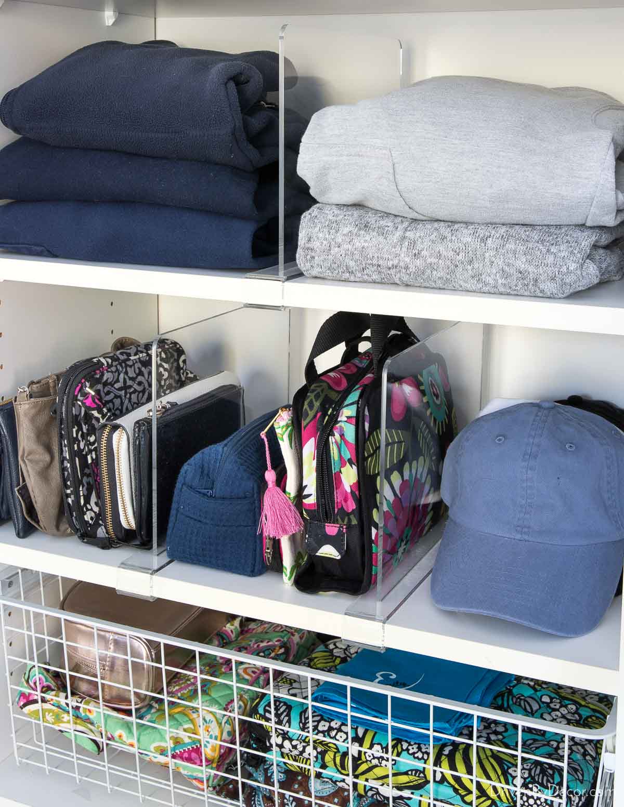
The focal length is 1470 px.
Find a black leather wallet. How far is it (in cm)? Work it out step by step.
Pixel: (179, 449)
Edge pixels: (137, 534), (224, 384)
Size in pixels = sqrt((224 - 137)**2 + (534 - 384)**2) = 173 px
Actual size ~ 16.9 cm
Distance = focal length * actual size / size in pixels = 1470 * 16.9 / 173 = 143.6 cm
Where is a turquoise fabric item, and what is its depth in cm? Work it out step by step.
Pixel: (414, 682)
Edge pixels: (312, 695), (511, 678)
Size in pixels = sqrt((511 - 312)**2 + (695 - 678)**2) = 200 px
Actual size ~ 19.2 cm
Distance = focal length * actual size / size in pixels = 1470 * 19.2 / 200 = 141.1 cm
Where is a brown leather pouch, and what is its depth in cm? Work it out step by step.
Pixel: (137, 644)
Edge pixels: (67, 653), (230, 618)
Size in pixels = sqrt((230 - 67)**2 + (653 - 618)**2) = 167 px
Actual size ~ 17.5 cm
Distance = focal length * actual size / size in pixels = 1470 * 17.5 / 167 = 154.0 cm
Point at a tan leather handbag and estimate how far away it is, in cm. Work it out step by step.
Pixel: (43, 451)
Edge pixels: (36, 527), (52, 373)
Size in pixels = sqrt((52 - 36)**2 + (527 - 373)**2) = 155 px
Actual size ~ 15.3 cm
Distance = focal length * actual size / size in pixels = 1470 * 15.3 / 155 = 145.1 cm
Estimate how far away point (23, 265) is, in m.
1.392
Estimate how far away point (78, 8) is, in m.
1.512
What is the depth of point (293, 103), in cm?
129.7
